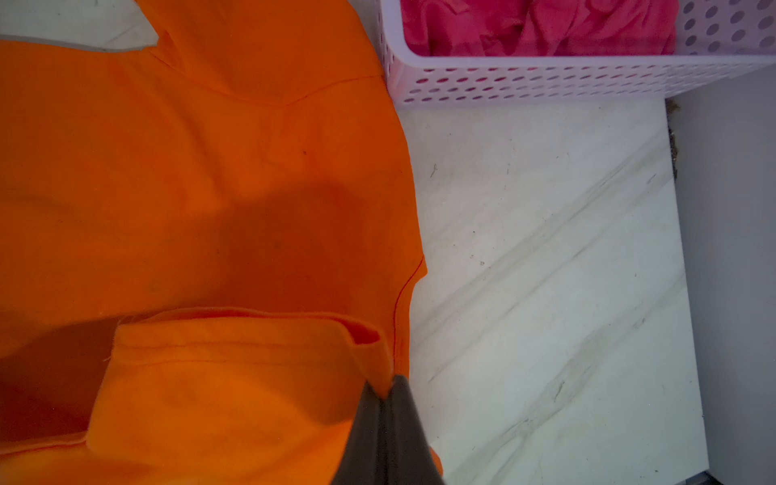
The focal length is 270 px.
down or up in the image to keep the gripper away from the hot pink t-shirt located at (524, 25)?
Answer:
down
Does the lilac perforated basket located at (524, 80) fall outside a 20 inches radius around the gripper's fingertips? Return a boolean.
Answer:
False
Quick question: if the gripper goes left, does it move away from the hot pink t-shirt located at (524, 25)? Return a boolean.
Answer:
True
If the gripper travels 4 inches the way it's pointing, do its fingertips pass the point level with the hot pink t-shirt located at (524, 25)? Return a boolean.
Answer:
False
